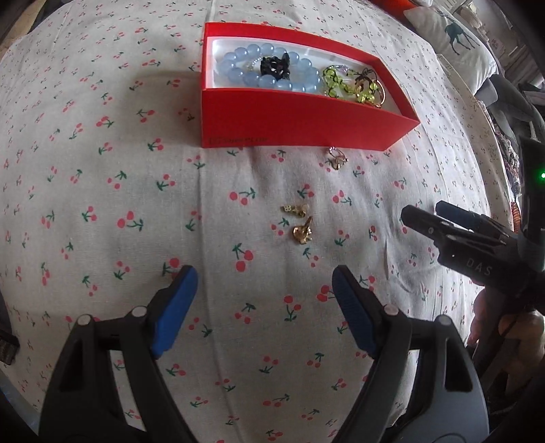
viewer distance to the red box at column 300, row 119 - 12.6 centimeters
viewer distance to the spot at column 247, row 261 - 12.8 centimeters
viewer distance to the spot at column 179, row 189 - 12.7 centimeters
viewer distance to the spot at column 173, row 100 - 13.8 centimeters
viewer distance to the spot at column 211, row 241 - 12.6 centimeters
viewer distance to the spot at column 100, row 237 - 10.6 centimeters
